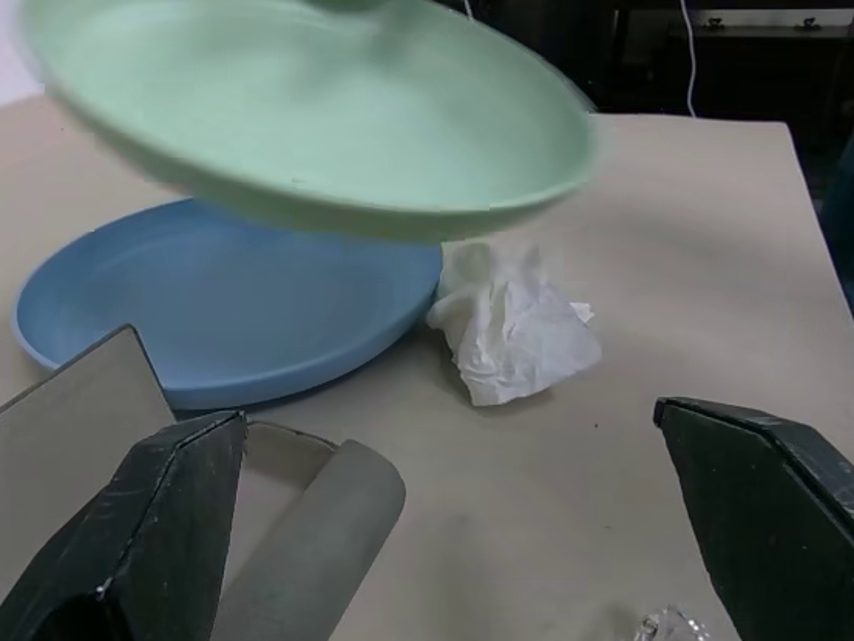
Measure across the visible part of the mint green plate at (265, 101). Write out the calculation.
Physical span ≈ 17.1 cm
Edges: (45, 80), (594, 133)
Span in pixels = √((594 − 45)² + (133 − 80)²) = 552 px
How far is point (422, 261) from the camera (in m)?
0.292
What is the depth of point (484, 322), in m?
0.231
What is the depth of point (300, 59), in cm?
24.0
